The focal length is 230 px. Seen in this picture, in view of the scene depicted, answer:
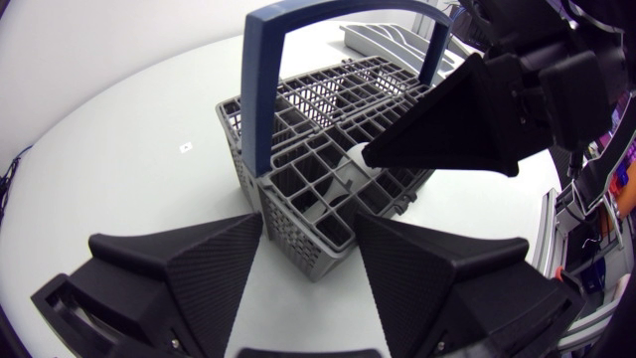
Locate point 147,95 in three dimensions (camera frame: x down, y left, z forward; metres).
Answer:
(-0.138, 0.335, 0.367)

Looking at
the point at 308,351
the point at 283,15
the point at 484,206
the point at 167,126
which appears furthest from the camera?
the point at 167,126

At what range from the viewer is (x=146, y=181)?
24.8 cm

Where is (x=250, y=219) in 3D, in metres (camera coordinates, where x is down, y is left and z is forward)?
(0.026, 0.026, 0.099)

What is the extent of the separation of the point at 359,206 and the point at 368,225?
3.1cm

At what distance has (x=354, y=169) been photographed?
0.142m

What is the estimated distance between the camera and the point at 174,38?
458 millimetres

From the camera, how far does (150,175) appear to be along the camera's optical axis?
0.255 meters

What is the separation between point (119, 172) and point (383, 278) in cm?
35.7

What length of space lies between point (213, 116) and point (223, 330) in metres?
0.327

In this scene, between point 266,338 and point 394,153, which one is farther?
point 266,338

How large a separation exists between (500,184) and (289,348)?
0.415 m

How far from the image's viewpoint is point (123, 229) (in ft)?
0.659

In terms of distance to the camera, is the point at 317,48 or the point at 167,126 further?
the point at 317,48

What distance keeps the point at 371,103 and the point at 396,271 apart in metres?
0.146

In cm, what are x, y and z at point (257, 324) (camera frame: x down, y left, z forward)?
(15.1, 4.7, 16.6)

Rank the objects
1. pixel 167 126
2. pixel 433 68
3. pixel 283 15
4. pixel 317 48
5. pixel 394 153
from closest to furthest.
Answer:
pixel 283 15 < pixel 394 153 < pixel 433 68 < pixel 167 126 < pixel 317 48

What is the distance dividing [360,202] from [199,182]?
0.692ft

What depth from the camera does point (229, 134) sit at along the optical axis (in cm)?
15.4

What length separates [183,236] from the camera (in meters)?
0.060

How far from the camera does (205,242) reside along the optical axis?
0.194ft

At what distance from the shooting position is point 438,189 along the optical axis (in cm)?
28.2

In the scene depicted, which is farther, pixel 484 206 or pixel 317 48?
pixel 317 48
